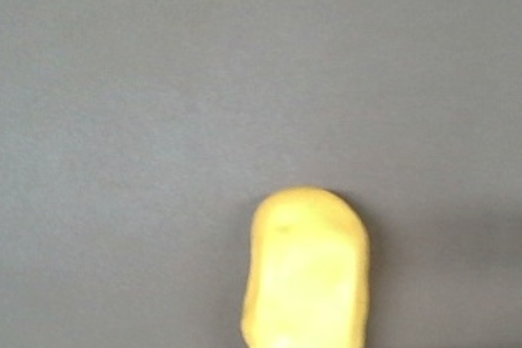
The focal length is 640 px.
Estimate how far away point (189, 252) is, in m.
0.328
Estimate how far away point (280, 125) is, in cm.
31.8
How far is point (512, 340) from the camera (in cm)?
31.8
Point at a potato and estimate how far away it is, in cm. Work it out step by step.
Pixel: (307, 287)
Opposite edges: (248, 282), (368, 295)
Size in pixels = sqrt((368 - 248)^2 + (295 - 282)^2) = 121 px
Physical size: about 5.3 cm
Distance = focal length * physical size / size in pixels = 640 * 5.3 / 121 = 28.0 cm
